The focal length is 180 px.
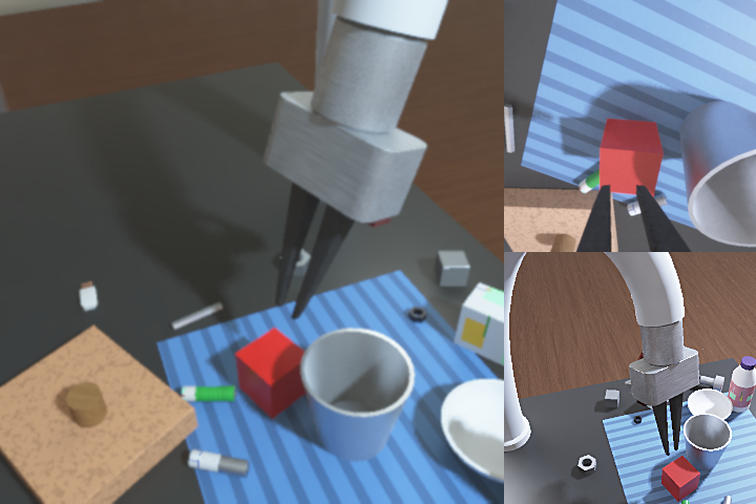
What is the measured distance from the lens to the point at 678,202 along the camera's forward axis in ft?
0.809

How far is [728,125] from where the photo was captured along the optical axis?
0.128m

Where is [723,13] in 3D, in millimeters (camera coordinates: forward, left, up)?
(139, -67, 82)

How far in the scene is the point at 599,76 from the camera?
0.161 meters

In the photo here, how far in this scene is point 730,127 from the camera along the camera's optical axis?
0.411 ft

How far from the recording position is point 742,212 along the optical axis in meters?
0.157

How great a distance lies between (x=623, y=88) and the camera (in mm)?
168

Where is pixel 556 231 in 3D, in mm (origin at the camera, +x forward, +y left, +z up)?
(237, 99, -138)

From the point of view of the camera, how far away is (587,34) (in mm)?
144

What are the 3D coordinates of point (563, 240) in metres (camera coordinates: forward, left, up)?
(0.232, 0.086, -0.147)

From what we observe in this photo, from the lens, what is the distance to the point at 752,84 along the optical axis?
167 millimetres

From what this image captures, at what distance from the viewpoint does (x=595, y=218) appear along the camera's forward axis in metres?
0.080
